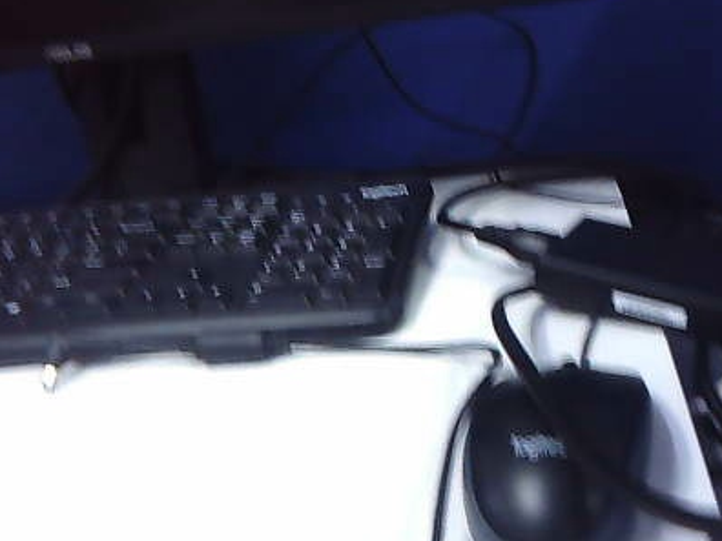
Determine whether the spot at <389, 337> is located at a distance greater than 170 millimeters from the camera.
yes
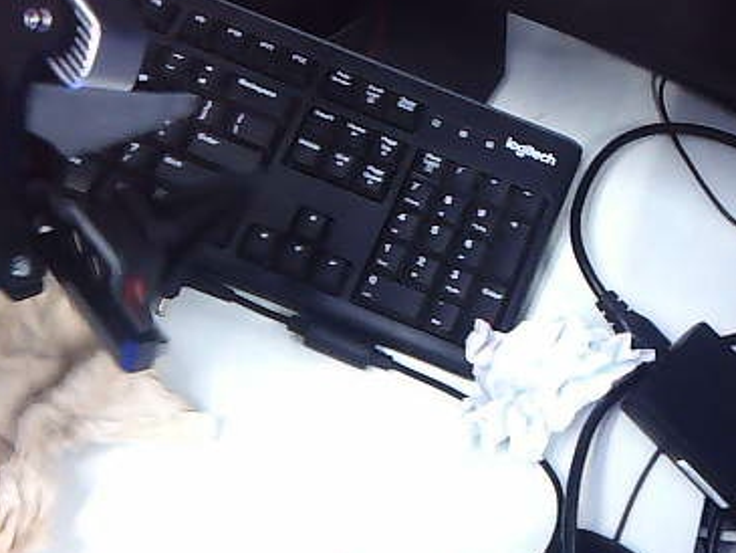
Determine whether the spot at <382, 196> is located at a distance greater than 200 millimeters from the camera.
yes
